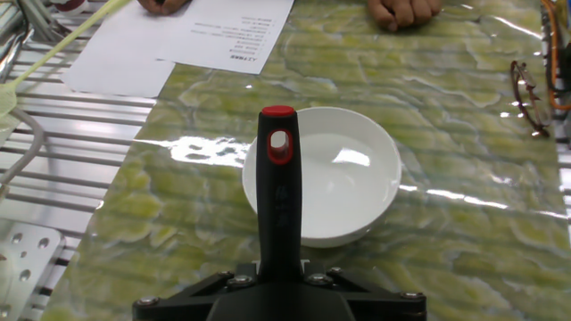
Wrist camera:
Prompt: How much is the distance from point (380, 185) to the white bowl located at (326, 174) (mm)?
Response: Looks like 75 mm.

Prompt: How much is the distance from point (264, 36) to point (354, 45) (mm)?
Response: Looks like 168 mm.

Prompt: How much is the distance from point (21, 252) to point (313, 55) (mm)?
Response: Looks like 526 mm.

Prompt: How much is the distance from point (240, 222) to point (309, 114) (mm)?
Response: Looks like 169 mm.

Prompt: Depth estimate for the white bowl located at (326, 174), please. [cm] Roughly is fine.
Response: I'd say 53 cm.

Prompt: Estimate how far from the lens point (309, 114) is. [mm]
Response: About 524 mm.

